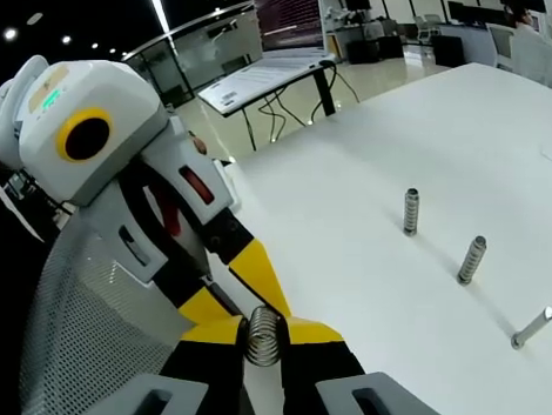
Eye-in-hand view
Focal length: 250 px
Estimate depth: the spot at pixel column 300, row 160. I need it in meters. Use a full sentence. Measured from the camera, the spot at pixel column 300, row 160 is 0.451 m away.
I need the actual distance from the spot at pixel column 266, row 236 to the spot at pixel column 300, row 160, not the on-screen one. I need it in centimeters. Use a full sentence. The distance from the spot at pixel column 266, row 236 to the spot at pixel column 300, row 160 is 18.4 cm.
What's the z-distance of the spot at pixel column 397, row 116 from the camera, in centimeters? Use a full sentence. The spot at pixel column 397, row 116 sits 47.0 cm from the camera.
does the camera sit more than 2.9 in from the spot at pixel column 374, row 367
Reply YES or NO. YES
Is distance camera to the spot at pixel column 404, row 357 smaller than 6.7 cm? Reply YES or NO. NO
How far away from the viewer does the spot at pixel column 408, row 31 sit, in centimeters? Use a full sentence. The range from the camera to the spot at pixel column 408, row 31 is 366.9 cm.
